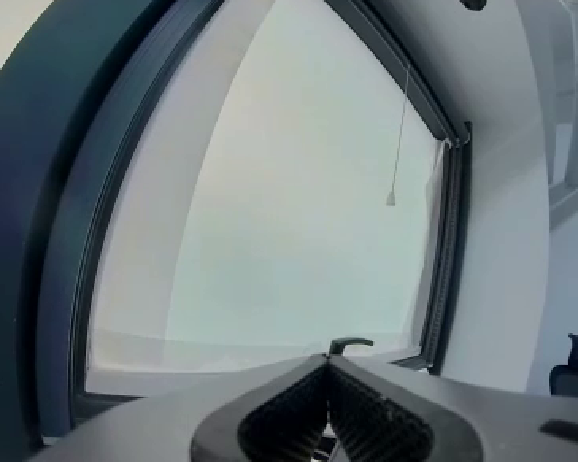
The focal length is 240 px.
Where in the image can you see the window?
[281, 192]

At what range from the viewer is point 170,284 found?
0.282 m

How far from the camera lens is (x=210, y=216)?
31.1 centimetres

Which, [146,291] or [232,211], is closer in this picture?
[146,291]

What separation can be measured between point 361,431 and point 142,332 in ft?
0.922

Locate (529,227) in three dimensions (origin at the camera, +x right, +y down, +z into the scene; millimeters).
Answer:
(685, -13, 486)

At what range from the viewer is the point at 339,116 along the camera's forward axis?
17.29 inches

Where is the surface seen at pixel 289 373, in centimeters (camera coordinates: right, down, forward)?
(-0.1, 5.6, 8.7)

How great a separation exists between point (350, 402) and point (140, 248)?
0.271m

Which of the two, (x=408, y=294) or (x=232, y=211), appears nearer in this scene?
(x=232, y=211)

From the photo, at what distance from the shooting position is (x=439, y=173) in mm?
687

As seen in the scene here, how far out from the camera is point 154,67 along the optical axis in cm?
18.8

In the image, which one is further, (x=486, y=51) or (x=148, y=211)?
(x=486, y=51)

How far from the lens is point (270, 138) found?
0.357 metres

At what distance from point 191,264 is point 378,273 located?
1.331 ft

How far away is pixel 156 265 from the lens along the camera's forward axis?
273 millimetres

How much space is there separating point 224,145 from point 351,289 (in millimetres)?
357

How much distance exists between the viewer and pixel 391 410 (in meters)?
0.060
